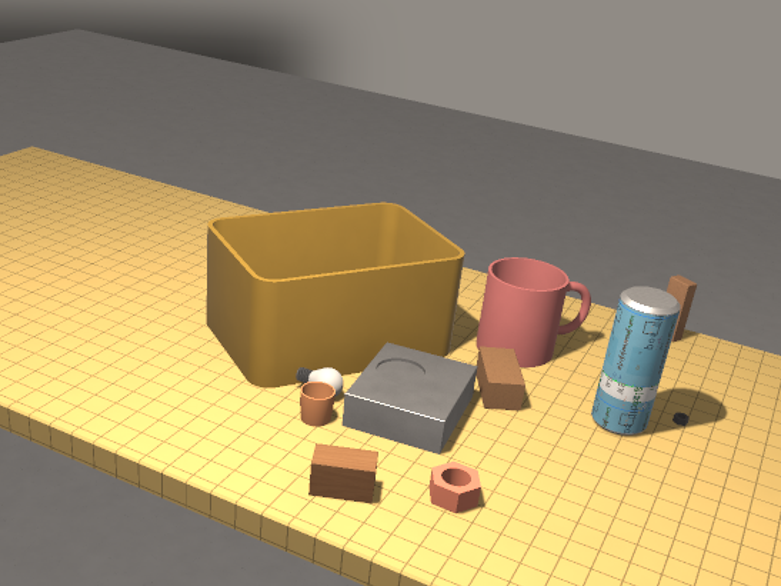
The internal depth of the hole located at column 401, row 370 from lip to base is 0.3 cm.
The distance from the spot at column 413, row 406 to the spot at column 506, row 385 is 11.2 cm.
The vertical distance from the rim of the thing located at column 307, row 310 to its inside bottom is 10.8 cm.
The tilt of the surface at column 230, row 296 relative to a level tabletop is 90 deg.
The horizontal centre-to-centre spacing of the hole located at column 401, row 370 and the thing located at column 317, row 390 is 8.6 cm.
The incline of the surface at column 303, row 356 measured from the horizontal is 90 deg.
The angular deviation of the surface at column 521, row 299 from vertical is 0 deg.
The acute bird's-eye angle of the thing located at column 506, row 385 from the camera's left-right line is 88 deg.
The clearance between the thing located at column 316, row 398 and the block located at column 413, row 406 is 1.0 cm.
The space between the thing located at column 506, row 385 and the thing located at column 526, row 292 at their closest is 1.8 cm.
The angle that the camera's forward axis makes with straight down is 65 deg.
